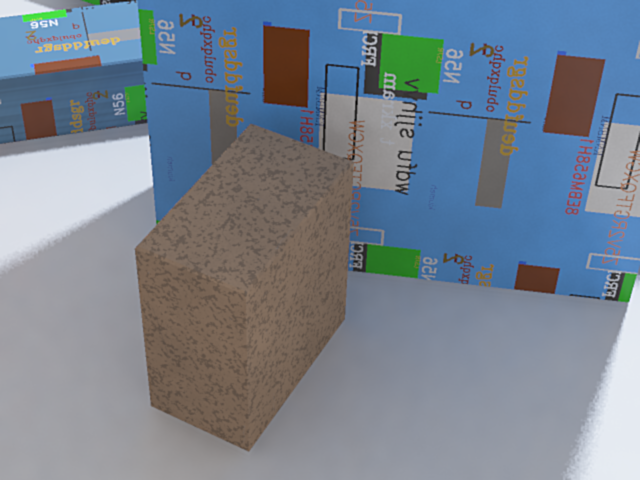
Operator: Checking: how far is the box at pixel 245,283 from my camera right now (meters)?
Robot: 0.406
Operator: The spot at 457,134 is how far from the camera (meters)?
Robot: 0.468
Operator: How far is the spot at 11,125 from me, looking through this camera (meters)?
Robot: 0.567
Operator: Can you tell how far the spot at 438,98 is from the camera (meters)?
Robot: 0.458
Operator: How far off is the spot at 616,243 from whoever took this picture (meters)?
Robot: 0.494
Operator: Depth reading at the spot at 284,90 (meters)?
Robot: 0.464
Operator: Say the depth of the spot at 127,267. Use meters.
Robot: 0.522
